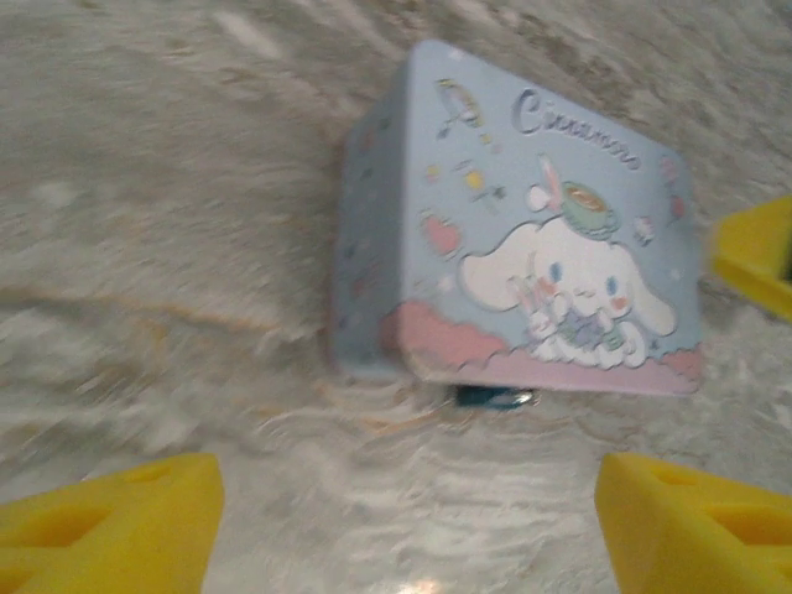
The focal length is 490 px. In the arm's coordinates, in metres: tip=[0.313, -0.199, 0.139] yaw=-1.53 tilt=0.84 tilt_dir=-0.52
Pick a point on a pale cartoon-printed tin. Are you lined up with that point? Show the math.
Pale cartoon-printed tin: at (517, 248)
Going straight down, the gripper lands at: (252, 445)
Gap right in the image ≈ 0.078 m
Gap up in the image ≈ 0.076 m
Image right, in the arm's axes = (cos(yaw), sin(yaw)) = (cos(-1.53), sin(-1.53)) = (0.041, -0.999)
Image up, in the arm's axes = (-sin(yaw), cos(yaw)) = (0.999, 0.041)
Move = gap right × image right + gap up × image up = 0.078 × (0.041, -0.999) + 0.076 × (0.999, 0.041) = (0.079, -0.075) m
Target = tip + move = (0.313, -0.199) + (0.079, -0.075) = (0.392, -0.274) m
Length of the move = √(0.079² + (-0.075)²) = 0.109 m
Lined up (within 0.02 m)? 0.109 ≥ 0.02, so no
